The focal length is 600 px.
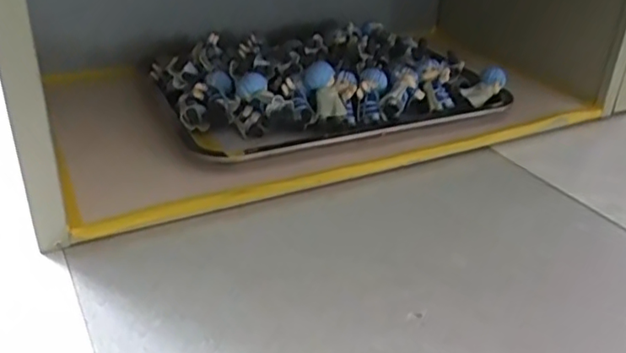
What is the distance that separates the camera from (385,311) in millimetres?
386

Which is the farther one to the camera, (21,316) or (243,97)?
(243,97)

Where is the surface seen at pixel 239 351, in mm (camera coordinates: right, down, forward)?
(-43, 103, 352)

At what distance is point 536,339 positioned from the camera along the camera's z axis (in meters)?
0.369

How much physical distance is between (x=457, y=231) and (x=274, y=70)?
247 mm

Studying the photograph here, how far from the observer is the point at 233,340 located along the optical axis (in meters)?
0.359

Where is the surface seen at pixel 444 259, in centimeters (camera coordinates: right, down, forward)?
(9.6, 6.1, 43.6)

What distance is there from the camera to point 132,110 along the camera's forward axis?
1.929 feet

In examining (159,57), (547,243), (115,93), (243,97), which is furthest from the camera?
(159,57)

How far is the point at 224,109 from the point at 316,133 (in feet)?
0.289

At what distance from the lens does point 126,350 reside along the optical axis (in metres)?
0.349

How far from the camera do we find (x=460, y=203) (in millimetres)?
500

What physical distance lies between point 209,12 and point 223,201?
0.322 meters

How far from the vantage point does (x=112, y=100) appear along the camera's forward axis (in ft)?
1.971

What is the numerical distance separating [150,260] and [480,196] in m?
0.272

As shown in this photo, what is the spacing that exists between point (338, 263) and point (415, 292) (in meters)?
0.057

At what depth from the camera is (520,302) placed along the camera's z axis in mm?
397

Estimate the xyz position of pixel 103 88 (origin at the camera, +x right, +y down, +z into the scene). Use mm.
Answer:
(-218, -92, 622)

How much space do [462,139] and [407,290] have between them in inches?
8.58

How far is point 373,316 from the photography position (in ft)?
1.251

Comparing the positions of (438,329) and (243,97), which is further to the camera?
(243,97)

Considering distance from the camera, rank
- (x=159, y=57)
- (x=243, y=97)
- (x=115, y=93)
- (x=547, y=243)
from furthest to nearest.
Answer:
(x=159, y=57), (x=115, y=93), (x=243, y=97), (x=547, y=243)

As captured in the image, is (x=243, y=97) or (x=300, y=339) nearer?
(x=300, y=339)
